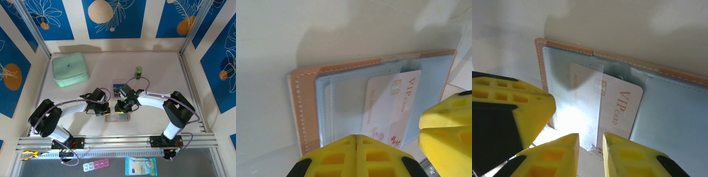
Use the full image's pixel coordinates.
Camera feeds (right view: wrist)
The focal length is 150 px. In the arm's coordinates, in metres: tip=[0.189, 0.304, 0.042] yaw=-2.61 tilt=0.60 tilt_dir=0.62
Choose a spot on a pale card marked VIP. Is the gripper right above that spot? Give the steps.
Pale card marked VIP: pixel (619, 107)
Spot straight below the gripper: (608, 120)
Error right in the picture ≈ 0.008 m
Error up in the picture ≈ 0.016 m
Picture right, in the arm's axes = (cos(yaw), sin(yaw)) = (cos(-2.61), sin(-2.61)) = (-0.862, -0.507)
Picture up, in the arm's axes = (-sin(yaw), cos(yaw)) = (0.507, -0.862)
Move = error right × picture right + error up × picture up = 0.008 × (-0.862, -0.507) + 0.016 × (0.507, -0.862) = (0.001, -0.018) m
Target = tip + move = (0.189, 0.304) + (0.001, -0.018) = (0.190, 0.286) m
Distance to move = √(0.001² + (-0.018)²) = 0.018 m
Lined up (within 0.02 m)? 0.018 < 0.02, so yes
